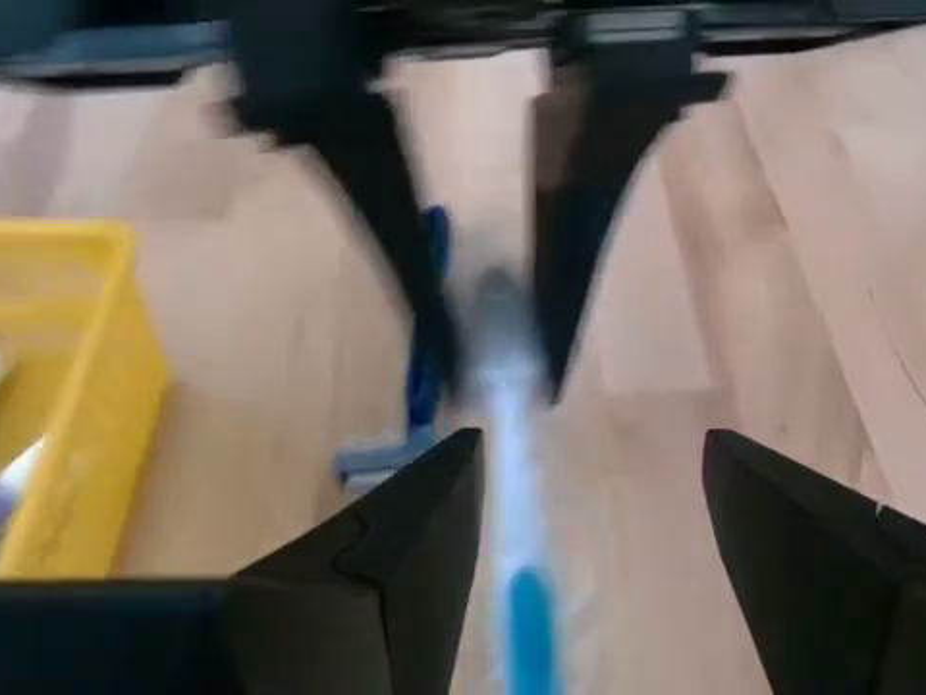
Could you tell me how far to the left or right the yellow bin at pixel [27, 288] is from the fingers, in centimetres? Round it. Just the number. Count right as positive.
=> -16
Does the TCP fall short of the yellow bin after 3 centimetres along its heading?
=> Yes
